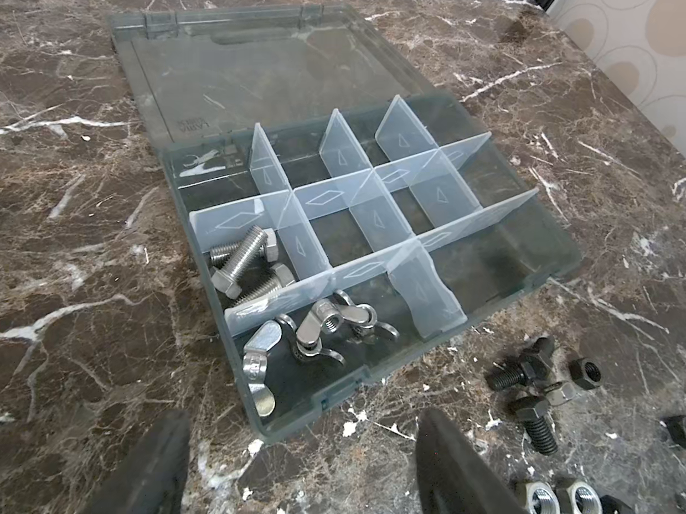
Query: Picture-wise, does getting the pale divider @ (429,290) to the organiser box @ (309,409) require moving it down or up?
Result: down
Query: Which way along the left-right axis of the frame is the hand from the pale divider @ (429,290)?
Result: left
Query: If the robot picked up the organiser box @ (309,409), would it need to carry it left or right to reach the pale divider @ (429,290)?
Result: right
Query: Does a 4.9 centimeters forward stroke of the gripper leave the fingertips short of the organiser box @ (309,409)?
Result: Yes.
